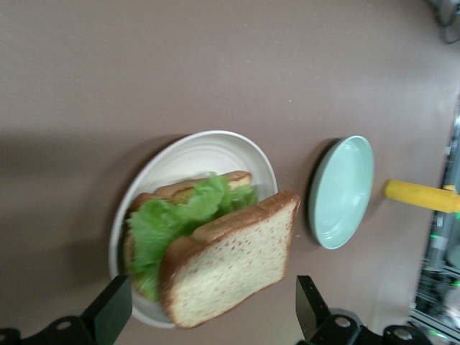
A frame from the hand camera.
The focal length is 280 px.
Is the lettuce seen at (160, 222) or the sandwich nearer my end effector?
sandwich

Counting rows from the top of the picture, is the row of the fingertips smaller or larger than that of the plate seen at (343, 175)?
larger

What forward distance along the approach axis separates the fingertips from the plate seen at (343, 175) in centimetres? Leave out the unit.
33.9

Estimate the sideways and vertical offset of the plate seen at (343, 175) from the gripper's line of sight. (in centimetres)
21.0 right; 3.2 up

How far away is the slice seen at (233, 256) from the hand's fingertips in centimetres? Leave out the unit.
8.4

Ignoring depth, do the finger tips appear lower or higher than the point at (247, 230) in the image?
lower

